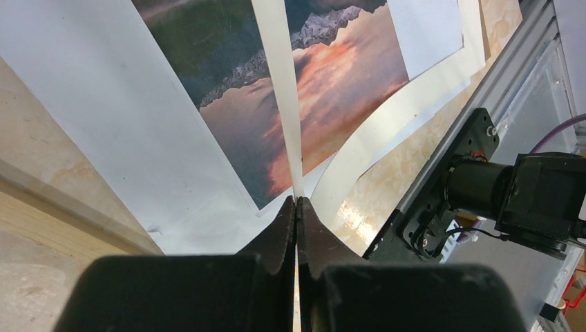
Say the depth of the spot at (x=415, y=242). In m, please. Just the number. 0.344
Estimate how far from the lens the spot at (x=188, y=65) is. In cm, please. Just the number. 19.8
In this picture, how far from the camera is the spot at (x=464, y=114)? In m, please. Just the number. 0.366
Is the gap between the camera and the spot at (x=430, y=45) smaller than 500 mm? yep
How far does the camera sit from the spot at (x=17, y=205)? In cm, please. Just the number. 16.8
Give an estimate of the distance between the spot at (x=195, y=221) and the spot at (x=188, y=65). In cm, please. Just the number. 11.0
